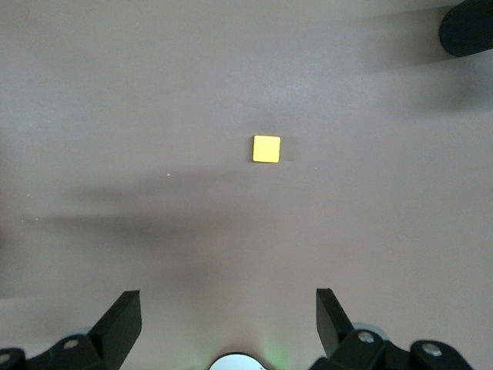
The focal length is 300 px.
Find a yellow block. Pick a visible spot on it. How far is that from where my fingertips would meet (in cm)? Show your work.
Where the fingertips would meet: pixel (228, 294), depth ≈ 16.4 cm
Yellow block: pixel (266, 146), depth ≈ 57.2 cm
Forward = object depth - fingertip depth = 57.2 - 16.4 = 40.8 cm
Right of the fingertips ≈ 4.5 cm
Down from the fingertips ≈ -13.7 cm
Straight-line distance = √(forward² + right² + down²) = √(40.8² + 4.5² + (-13.7)²) = 43.3 cm
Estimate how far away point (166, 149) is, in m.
0.622
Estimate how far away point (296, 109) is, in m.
0.604
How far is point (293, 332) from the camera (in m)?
0.705
